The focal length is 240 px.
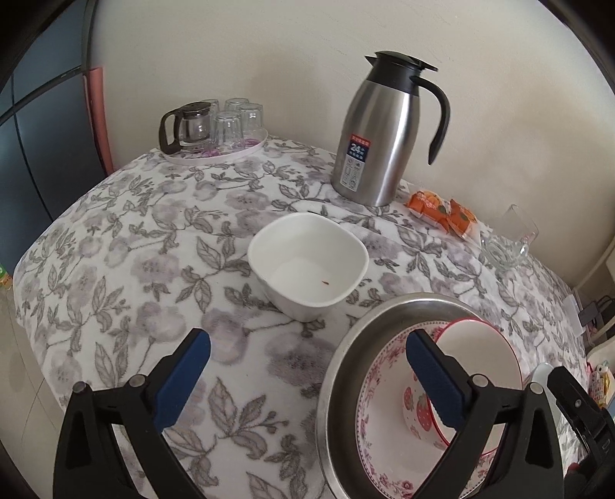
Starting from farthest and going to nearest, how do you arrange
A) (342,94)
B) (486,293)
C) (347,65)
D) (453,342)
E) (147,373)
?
(342,94), (347,65), (486,293), (147,373), (453,342)

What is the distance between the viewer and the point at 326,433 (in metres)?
0.13

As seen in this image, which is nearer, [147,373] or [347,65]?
[147,373]

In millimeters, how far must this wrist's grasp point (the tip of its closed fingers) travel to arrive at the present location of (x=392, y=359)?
106

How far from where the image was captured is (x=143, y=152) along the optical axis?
2.688 feet

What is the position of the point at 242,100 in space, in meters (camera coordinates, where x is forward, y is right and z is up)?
(0.484, -0.164, 0.421)

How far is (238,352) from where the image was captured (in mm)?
214

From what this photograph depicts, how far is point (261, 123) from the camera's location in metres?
0.49

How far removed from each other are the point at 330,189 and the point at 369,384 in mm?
344

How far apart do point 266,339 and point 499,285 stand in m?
0.39

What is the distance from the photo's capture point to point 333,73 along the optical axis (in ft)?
1.34

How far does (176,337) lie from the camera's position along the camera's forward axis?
0.694 feet

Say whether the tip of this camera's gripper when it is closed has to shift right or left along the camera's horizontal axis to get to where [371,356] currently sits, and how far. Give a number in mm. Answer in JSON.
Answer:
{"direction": "right", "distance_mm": 52}

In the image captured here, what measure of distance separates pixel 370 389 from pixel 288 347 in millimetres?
94

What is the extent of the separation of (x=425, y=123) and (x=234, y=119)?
415mm

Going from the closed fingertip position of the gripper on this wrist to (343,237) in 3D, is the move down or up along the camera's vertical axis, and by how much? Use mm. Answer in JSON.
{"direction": "up", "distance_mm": 65}

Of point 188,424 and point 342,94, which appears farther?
point 342,94

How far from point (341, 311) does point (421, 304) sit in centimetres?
9.0

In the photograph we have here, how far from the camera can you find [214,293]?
252 mm

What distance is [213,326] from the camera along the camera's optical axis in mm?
228

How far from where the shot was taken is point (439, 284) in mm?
305

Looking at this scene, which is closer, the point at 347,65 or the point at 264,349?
the point at 264,349

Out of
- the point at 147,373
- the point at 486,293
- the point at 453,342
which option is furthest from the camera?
the point at 486,293

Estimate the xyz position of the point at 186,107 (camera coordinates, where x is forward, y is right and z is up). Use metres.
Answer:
(0.392, -0.270, 0.352)

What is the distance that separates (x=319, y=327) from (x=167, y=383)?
19.3 centimetres

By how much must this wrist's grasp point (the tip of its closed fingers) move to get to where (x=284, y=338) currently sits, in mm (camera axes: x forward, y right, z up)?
(101, -23, -41)

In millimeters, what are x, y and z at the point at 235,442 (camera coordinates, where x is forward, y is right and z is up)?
(158, -63, -158)
